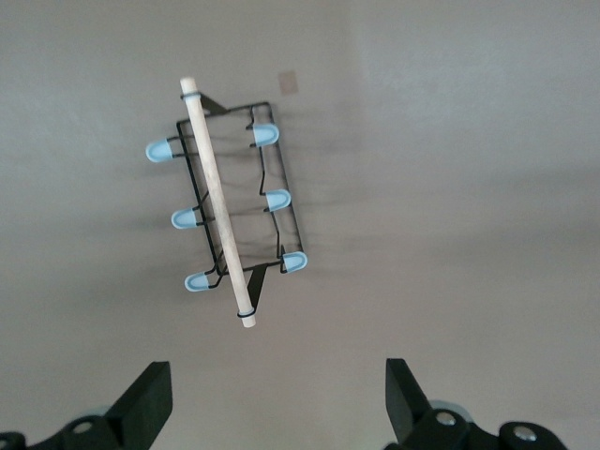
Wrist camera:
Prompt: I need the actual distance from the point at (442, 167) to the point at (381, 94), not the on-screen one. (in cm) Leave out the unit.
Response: 13.8

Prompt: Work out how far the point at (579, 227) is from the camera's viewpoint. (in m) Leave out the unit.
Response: 0.549

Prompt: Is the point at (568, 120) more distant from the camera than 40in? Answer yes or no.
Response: No.

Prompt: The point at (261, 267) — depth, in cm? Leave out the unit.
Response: 54.3

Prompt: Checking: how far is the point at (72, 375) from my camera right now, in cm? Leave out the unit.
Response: 58.6

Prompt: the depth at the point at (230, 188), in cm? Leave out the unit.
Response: 52.6

